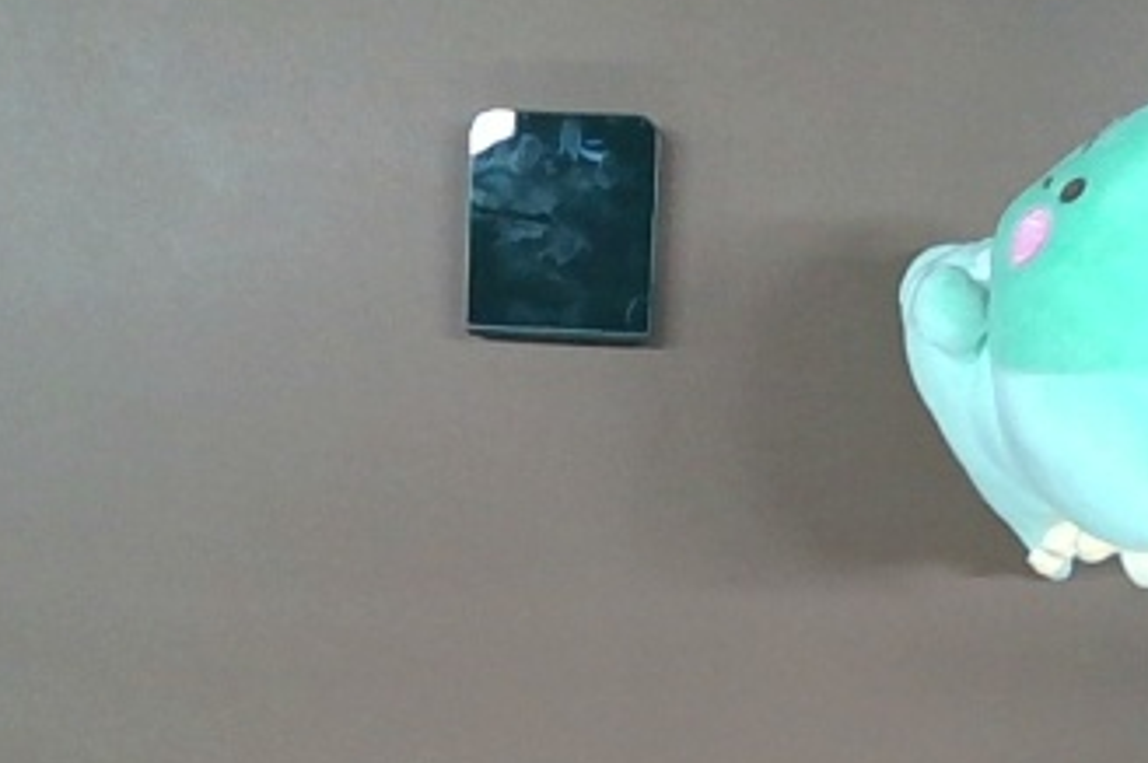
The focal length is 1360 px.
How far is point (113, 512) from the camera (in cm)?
55.6
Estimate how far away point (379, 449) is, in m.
0.546
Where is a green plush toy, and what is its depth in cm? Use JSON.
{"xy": [1139, 358], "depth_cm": 35.4}
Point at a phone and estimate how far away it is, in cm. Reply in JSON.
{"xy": [565, 183], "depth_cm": 52.0}
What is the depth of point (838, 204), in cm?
52.2
